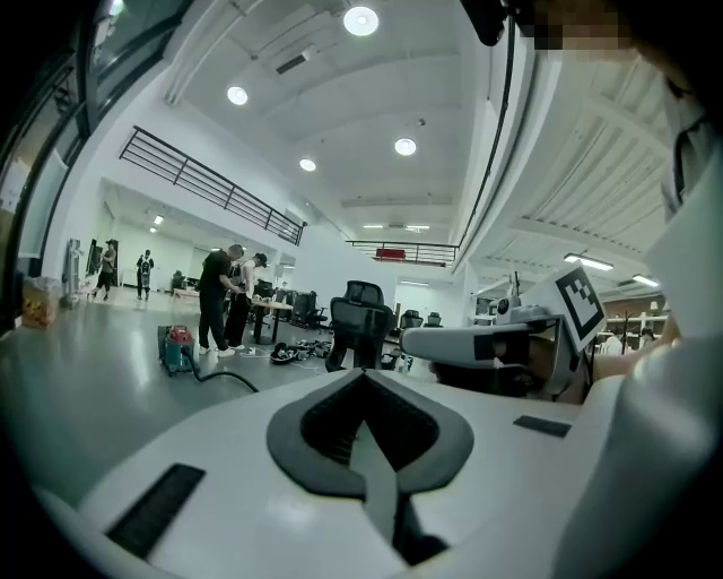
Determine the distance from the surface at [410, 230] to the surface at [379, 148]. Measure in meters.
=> 4.88
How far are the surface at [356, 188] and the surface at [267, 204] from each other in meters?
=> 3.78
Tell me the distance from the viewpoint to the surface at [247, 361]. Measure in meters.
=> 1.97
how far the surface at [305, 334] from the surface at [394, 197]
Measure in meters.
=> 6.57
